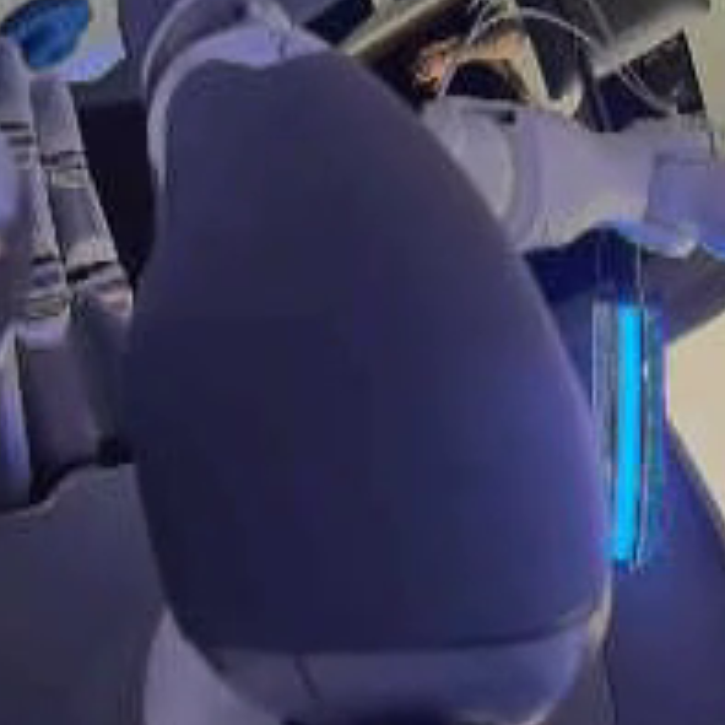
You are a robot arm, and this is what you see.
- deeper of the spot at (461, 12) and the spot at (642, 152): spot at (461, 12)
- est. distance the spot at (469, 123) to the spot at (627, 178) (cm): 21.8
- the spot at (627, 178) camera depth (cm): 50.8
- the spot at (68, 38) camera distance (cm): 22.0
